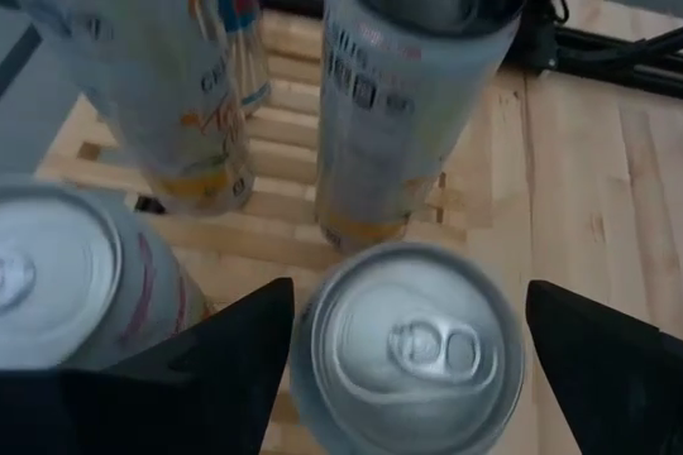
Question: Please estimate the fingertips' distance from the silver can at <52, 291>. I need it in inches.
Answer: 3.5in

